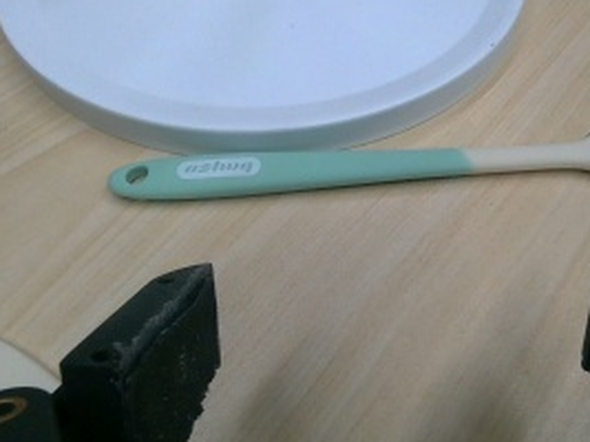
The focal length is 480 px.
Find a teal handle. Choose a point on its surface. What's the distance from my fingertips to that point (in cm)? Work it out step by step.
Where the fingertips would meet: pixel (401, 292), depth: about 11.4 cm
Teal handle: pixel (206, 177), depth: about 14.2 cm
Ahead = object depth - fingertip depth = 14.2 - 11.4 = 2.8 cm
Right of the fingertips: about -5.5 cm
Down from the fingertips: about -3.2 cm
Distance = sqrt(ahead^2 + right^2 + down^2) = sqrt(2.8^2 + (-5.5)^2 + (-3.2)^2) = 7.0 cm
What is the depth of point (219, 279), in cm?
13.4
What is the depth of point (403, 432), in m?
0.116
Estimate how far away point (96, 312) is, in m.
0.128
